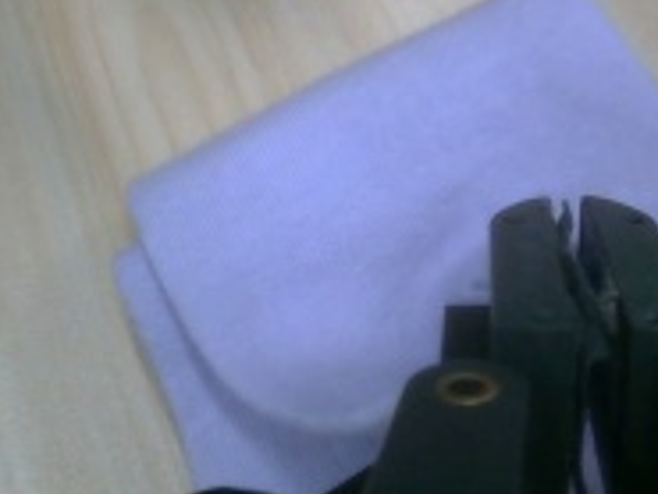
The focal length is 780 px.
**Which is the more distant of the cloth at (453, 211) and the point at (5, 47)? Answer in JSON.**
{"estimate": "point at (5, 47)"}

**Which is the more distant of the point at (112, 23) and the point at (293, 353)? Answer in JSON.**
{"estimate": "point at (112, 23)"}

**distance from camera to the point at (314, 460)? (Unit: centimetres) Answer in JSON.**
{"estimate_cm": 10.6}

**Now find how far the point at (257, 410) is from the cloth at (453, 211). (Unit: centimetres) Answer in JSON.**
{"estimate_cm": 3.7}

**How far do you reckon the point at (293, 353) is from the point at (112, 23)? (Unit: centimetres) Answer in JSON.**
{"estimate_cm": 8.8}

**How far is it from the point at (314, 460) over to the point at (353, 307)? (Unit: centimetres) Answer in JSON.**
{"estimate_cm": 2.1}

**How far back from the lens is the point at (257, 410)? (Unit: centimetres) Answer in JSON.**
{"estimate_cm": 10.7}

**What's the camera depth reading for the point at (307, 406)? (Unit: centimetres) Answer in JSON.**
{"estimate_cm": 10.3}

